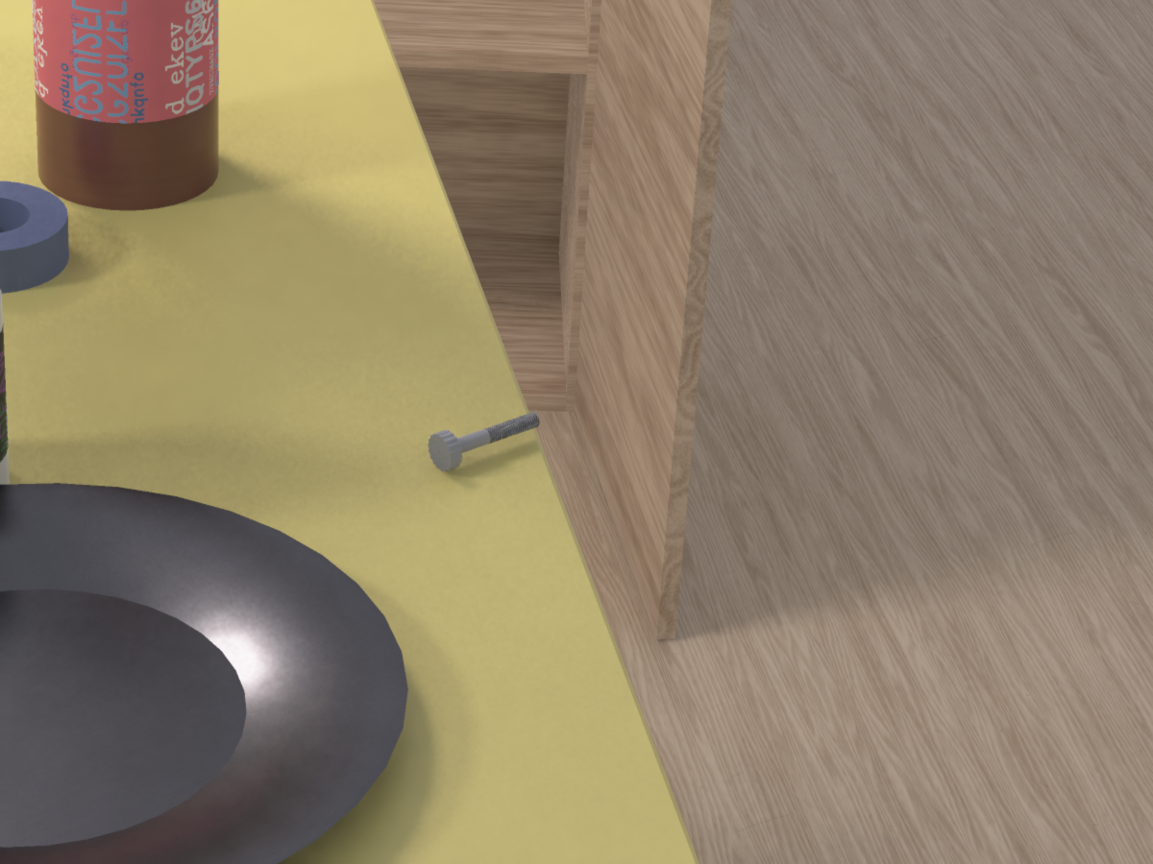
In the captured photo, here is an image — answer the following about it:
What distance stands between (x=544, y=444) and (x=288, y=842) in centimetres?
165.3

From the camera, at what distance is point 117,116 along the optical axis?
128.3cm

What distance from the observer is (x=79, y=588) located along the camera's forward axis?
41.61 inches

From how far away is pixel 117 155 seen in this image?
1.29 meters

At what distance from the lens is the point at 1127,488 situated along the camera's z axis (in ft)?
8.44

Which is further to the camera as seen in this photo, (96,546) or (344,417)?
(344,417)

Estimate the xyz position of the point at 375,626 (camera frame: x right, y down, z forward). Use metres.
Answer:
(-0.066, 0.064, 1.031)

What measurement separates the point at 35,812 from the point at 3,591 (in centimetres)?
12.1

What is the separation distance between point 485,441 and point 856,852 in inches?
41.60

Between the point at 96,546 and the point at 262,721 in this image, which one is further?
the point at 96,546

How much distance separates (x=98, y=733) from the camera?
3.243 feet

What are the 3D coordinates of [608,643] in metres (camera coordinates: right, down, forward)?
(0.011, 0.071, 1.054)

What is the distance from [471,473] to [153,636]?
15.6 centimetres

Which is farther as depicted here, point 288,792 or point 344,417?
point 344,417

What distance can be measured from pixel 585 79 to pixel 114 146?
48.36 inches

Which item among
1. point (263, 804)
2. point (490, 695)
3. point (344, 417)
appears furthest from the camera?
point (344, 417)

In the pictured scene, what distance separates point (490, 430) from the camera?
115.0cm

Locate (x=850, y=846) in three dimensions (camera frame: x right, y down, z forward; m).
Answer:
(0.187, 0.282, 2.147)

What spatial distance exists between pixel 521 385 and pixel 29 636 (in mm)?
1609

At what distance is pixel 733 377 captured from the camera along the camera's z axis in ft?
8.83

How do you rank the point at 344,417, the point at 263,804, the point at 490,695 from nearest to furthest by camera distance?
the point at 263,804
the point at 490,695
the point at 344,417

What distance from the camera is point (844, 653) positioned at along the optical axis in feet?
7.70

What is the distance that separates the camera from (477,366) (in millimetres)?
1210
